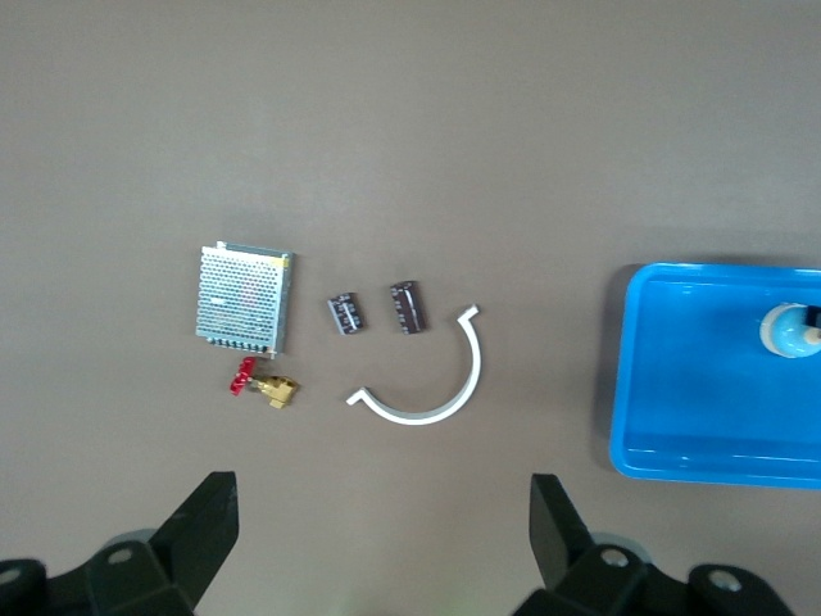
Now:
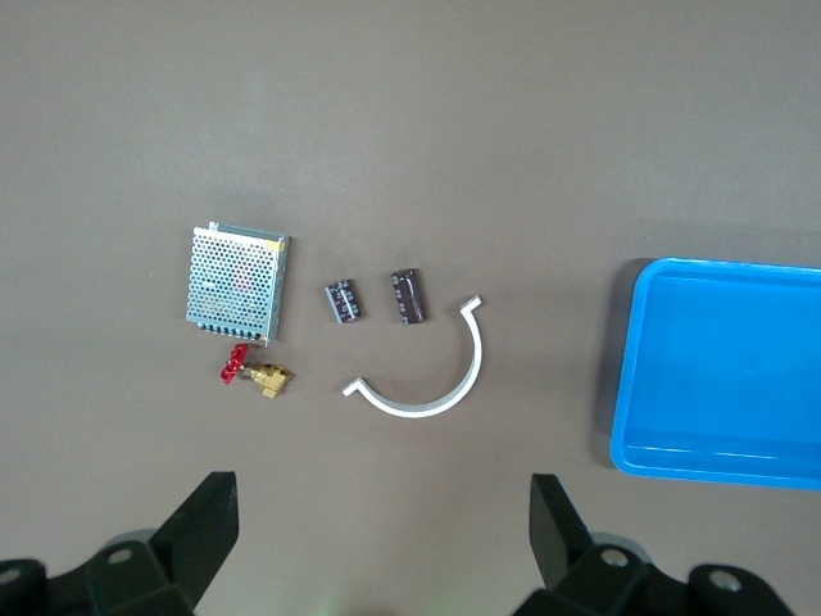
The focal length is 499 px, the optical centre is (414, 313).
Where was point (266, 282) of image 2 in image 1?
[271, 297]
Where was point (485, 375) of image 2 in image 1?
[485, 382]
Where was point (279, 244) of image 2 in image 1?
[283, 260]
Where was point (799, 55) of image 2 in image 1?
[777, 65]
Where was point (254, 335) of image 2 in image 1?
[261, 348]
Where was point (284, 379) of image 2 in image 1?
[290, 390]
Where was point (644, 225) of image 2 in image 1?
[634, 232]
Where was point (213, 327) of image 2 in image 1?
[222, 342]
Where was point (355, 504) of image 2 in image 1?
[362, 512]
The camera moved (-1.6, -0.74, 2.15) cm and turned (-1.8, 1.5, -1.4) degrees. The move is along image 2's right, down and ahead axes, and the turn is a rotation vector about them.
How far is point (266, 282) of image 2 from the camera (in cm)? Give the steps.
In image 1: (271, 297)
Lens distortion: small
Without the rotation = (271, 297) rotated by (1.8, -1.5, 1.4) degrees = (257, 277)
Shift in x = 257 - 266 = -9 px, too small to triangulate
Depth by eye ~ 56.6 cm
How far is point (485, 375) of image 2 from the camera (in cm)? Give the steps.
In image 1: (485, 382)
Lens distortion: small
Without the rotation = (485, 382) rotated by (1.8, -1.5, 1.4) degrees = (470, 367)
Shift in x = 470 - 485 = -15 px
Pixels from centre = 470 - 414 = 56 px
Depth = (focal length * move right - pixels from centre * move ahead) / shift = (499 * (-1.6) - 56 * 2.15) / (-15) = (-798.4 - 120.4) / (-15) = -918.8 / (-15) = 61.3 cm
